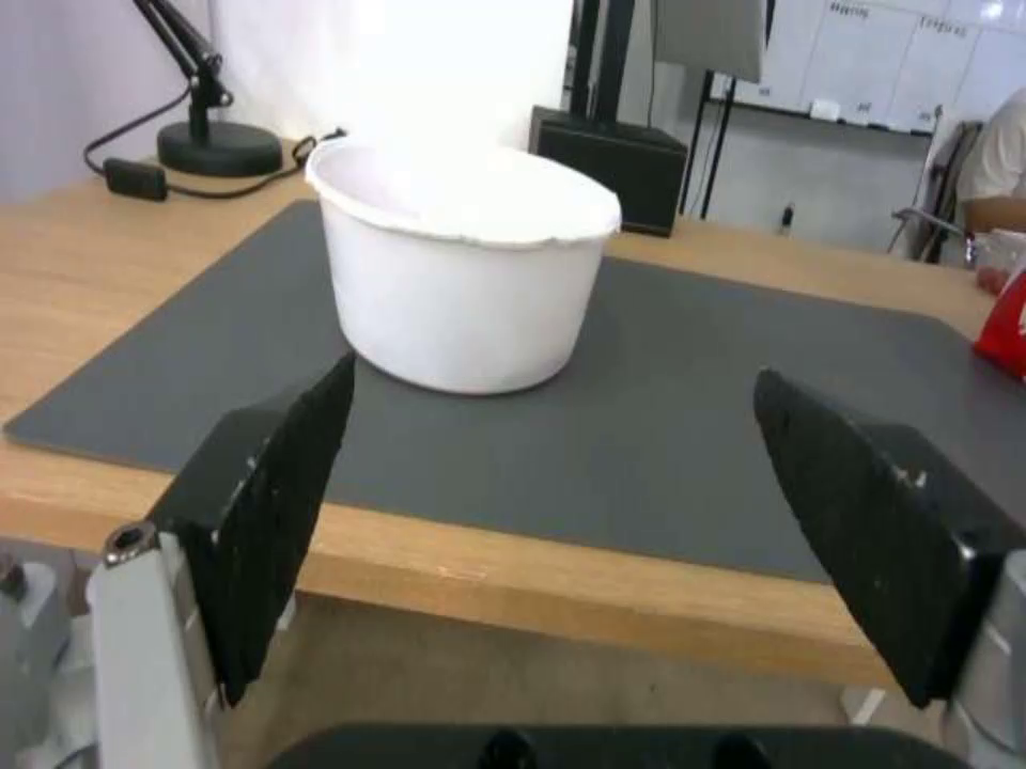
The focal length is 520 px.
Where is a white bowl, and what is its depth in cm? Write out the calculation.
Pixel: (467, 279)
Opposite edges: (321, 213), (585, 310)
Span in the image = √((585 − 321)² + (310 − 213)²) = 281 px
True span ≈ 18.8 cm
Depth = focal length × true span / span in the image = 520 × 18.8 / 281 = 34.8 cm
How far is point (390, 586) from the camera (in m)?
0.26
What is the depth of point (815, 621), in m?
0.27
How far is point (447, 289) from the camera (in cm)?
32.2
